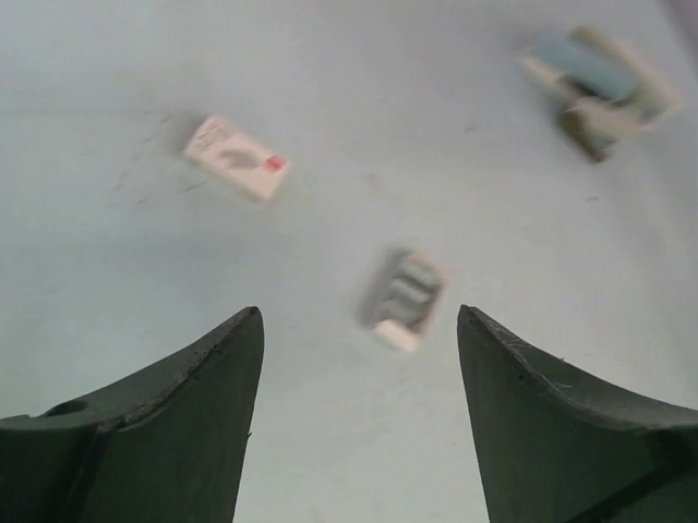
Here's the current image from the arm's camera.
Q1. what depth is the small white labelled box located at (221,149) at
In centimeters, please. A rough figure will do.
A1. 27 cm.

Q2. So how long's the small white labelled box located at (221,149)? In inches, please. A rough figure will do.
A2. 2 in.

